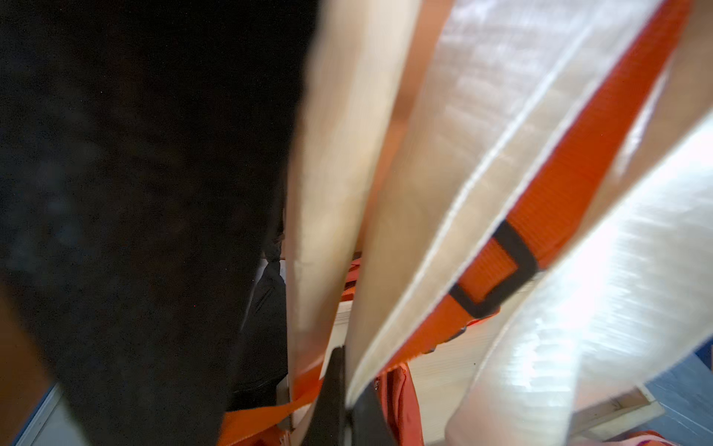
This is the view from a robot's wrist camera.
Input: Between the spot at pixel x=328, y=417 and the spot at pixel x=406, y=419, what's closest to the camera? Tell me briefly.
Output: Closer: the spot at pixel x=328, y=417
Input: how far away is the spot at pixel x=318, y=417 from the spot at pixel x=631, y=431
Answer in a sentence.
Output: It's about 56.9 centimetres.
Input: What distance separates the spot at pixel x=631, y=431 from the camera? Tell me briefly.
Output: Looks like 36.3 centimetres.
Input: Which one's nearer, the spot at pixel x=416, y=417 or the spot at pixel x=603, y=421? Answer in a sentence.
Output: The spot at pixel x=416, y=417 is nearer.
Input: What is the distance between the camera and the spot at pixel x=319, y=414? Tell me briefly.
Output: Roughly 6.5 centimetres.
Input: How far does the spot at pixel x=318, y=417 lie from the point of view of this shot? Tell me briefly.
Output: Roughly 6.4 centimetres from the viewpoint.
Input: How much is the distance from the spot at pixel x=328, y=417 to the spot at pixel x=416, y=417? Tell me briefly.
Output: Around 25.4 centimetres.
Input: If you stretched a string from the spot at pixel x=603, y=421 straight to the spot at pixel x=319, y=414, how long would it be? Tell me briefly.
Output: Looks like 53.2 centimetres.
